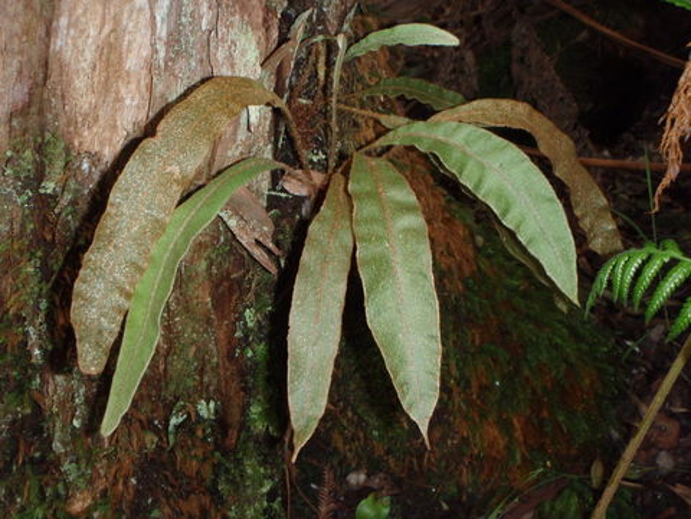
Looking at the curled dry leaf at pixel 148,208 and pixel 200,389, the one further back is pixel 200,389.
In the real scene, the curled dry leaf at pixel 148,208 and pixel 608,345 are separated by 45.2 centimetres, point to point.
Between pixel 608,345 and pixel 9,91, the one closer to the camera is pixel 9,91.
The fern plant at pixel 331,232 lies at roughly 60.0 centimetres from the camera.
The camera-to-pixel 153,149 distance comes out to 54.5 centimetres.
